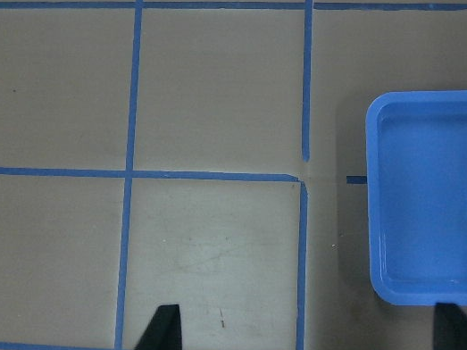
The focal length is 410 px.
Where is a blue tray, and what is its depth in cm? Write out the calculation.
Pixel: (442, 148)
Endpoints: (463, 91), (466, 304)
Span in pixels = sqrt((466 - 463)^2 + (304 - 91)^2) = 213 px
Physical span: about 26.1 cm
Depth = focal length * physical span / span in pixels = 410 * 26.1 / 213 = 50.2 cm
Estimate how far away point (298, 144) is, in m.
0.56
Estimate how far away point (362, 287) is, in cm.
53.9
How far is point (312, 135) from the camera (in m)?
0.56
